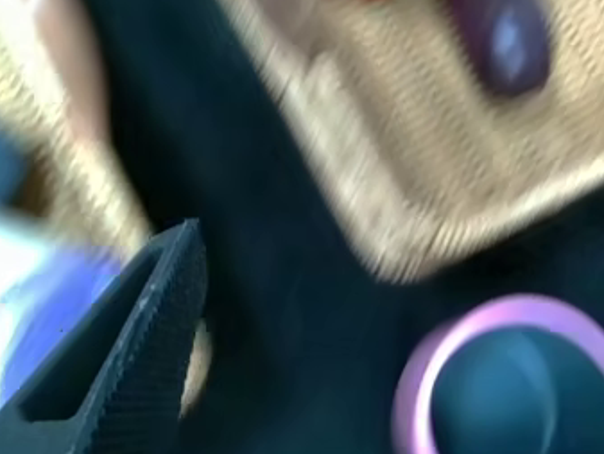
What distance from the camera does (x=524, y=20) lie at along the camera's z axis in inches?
9.84

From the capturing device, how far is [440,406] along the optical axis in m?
0.250

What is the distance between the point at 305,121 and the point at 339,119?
0.046 meters

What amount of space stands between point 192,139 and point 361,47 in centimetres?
9.2

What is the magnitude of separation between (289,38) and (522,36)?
110 mm

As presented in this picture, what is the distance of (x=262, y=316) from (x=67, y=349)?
0.568ft

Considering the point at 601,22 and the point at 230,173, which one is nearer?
the point at 230,173

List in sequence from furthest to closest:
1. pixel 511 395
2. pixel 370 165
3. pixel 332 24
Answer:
pixel 332 24
pixel 511 395
pixel 370 165

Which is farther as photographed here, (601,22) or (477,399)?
(601,22)

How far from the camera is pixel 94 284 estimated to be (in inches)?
6.68

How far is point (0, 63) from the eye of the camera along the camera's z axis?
27.0 centimetres

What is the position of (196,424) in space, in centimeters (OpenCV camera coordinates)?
(-4.4, 8.3, 24.7)

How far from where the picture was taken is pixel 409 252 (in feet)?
0.771

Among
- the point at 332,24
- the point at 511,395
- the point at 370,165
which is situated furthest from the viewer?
the point at 332,24

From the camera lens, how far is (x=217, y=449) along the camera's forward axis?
24.5 centimetres

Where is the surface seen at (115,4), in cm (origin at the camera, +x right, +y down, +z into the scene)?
(-8.6, -10.4, 28.7)

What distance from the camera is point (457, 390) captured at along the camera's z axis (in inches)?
9.99

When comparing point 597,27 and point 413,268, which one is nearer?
point 413,268

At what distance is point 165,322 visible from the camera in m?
0.099

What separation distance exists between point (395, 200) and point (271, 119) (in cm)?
9.6

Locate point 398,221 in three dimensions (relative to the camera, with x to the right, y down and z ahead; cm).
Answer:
(3.6, -0.2, 21.1)

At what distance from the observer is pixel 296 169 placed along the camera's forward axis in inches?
10.85
